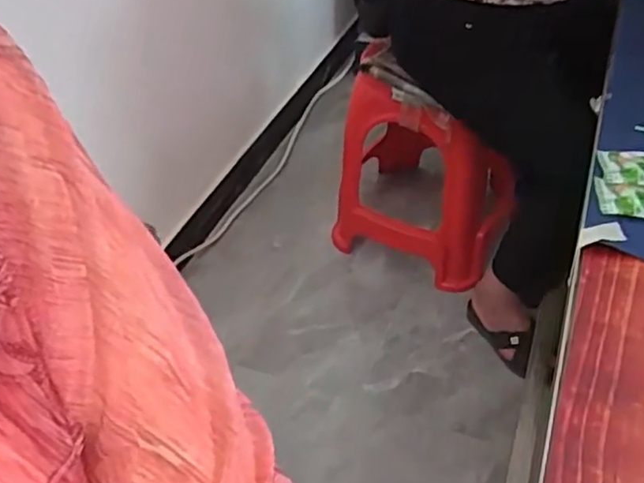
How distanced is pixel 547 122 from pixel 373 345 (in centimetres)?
53.3

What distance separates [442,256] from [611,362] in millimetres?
822

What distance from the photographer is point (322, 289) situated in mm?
1465

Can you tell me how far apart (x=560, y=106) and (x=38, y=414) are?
1.05 meters

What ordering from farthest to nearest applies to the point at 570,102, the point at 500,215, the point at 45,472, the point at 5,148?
the point at 500,215 → the point at 570,102 → the point at 45,472 → the point at 5,148

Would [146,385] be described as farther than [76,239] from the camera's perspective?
Yes

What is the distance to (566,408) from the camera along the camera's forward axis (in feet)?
1.55

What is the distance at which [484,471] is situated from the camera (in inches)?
41.51

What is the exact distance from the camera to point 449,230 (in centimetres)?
128.6

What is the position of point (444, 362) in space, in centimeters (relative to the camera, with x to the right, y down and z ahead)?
(24.4, 23.9, 122.1)

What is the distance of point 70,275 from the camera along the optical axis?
0.624 feet

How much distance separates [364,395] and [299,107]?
83.3cm

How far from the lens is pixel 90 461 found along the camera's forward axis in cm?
21.2

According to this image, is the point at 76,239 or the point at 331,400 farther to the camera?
the point at 331,400

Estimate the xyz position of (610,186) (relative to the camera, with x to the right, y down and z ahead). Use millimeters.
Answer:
(309, -59, 651)

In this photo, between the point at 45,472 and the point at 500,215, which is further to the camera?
the point at 500,215

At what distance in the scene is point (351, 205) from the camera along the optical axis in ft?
4.45

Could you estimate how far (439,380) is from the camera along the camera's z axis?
3.885ft

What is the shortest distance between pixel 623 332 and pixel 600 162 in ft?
0.74

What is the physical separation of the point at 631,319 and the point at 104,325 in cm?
47.9

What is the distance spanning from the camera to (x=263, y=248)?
1.52 meters

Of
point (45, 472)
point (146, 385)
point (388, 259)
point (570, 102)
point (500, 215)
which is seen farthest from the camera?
point (388, 259)

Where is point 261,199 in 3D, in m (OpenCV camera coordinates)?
(-0.143, -0.103, 1.591)
